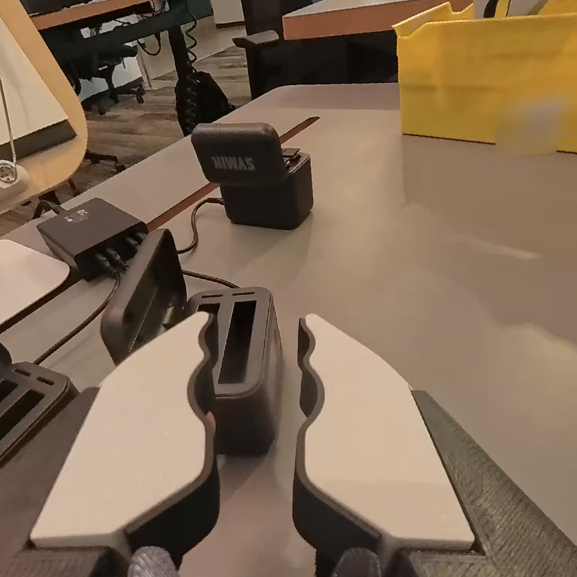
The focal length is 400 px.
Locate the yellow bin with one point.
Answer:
[555,80]

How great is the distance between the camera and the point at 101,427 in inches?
2.96

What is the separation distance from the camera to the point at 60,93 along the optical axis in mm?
286

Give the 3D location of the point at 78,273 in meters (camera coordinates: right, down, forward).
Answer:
(-0.192, -0.010, 0.350)

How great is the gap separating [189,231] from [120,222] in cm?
6.2

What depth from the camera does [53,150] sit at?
0.279 metres

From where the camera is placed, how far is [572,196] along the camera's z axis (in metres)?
0.343

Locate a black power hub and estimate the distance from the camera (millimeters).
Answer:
[95,228], 356 millimeters

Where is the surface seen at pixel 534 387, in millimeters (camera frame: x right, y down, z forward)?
(121, 52, 202)

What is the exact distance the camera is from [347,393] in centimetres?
9.1

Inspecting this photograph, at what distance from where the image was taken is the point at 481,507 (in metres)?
0.065

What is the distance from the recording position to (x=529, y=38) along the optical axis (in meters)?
0.374

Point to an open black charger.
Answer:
[246,361]

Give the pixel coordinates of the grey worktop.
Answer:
[453, 284]

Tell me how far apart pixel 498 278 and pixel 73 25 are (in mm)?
1817

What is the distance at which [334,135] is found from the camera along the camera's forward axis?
0.535 m

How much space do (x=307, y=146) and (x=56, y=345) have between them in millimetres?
381
